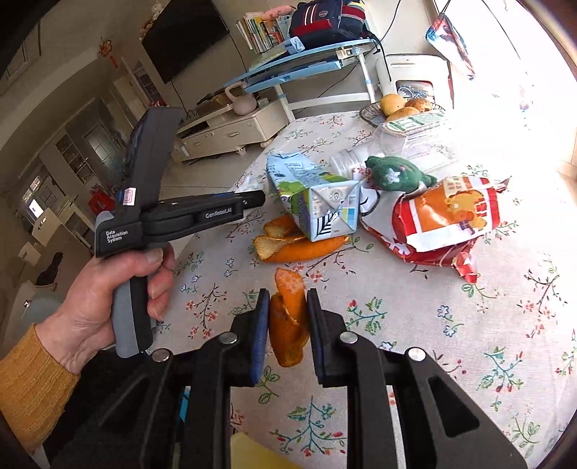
What's the spatial distance between pixel (453, 330) and pixel (461, 261), in inches? Tell me briefly. -> Around 2.0 in, point to point.
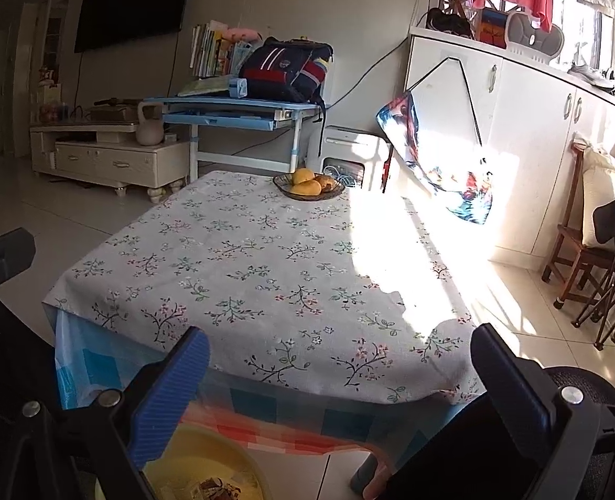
What's the spatial distance between pixel (317, 217) and pixel (441, 179), in inches? Tell me briefly. -> Around 36.6 in, point to point.
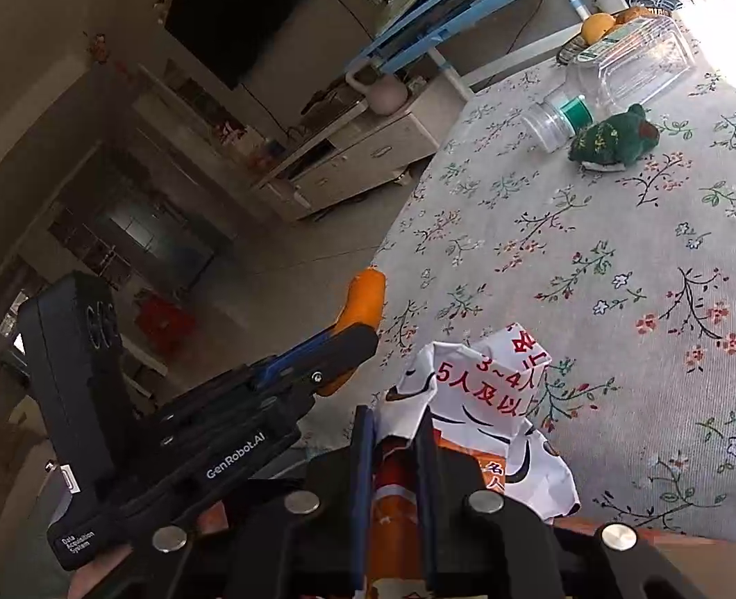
What's the spatial distance between pixel (462, 333) and pixel (687, 430), in inches? Tell me briefly. -> Around 5.9 in, point to point.
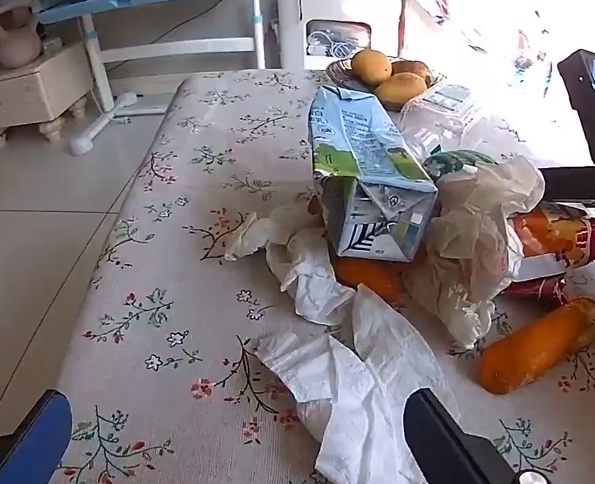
What's the spatial distance between pixel (516, 394) and pixel (264, 156), in inches? Tell me briefly. -> Around 10.3 in, point to point.
